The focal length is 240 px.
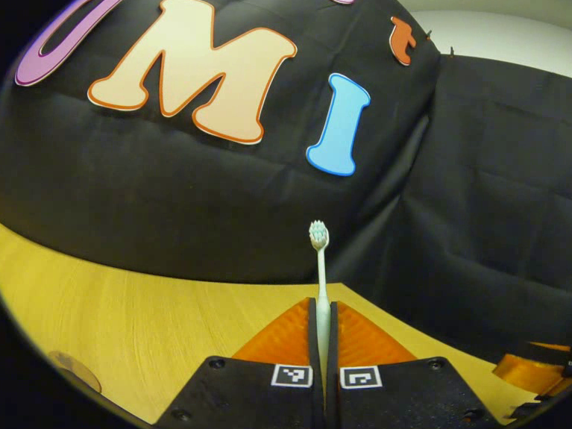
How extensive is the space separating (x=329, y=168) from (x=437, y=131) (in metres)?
0.490

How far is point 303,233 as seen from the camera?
57.1cm

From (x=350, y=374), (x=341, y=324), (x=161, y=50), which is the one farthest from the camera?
(x=161, y=50)

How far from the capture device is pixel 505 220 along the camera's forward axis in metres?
0.560

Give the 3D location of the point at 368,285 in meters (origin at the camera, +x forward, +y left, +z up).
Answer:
(0.760, -0.274, -0.283)

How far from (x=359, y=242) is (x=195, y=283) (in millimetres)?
474

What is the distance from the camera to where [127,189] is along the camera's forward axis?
0.356m

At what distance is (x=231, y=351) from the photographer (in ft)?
0.962

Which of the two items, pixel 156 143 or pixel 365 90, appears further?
pixel 365 90

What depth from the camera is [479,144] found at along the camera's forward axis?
0.559m

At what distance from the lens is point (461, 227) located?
2.008 ft

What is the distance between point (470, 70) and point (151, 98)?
1031 millimetres

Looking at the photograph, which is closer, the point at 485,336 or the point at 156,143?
the point at 156,143

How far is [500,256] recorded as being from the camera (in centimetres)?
57.3

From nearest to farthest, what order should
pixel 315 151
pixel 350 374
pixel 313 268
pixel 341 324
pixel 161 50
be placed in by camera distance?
pixel 350 374
pixel 341 324
pixel 161 50
pixel 315 151
pixel 313 268

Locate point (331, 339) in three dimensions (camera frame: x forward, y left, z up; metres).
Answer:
(0.095, -0.018, -0.065)

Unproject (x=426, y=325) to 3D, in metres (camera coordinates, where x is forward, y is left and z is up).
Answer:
(0.698, -0.501, -0.491)

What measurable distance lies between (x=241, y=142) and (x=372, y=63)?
0.487m

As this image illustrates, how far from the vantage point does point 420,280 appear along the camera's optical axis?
0.698m

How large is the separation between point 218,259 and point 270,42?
52.8 centimetres

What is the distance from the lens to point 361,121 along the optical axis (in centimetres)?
56.0

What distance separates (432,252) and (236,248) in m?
0.601
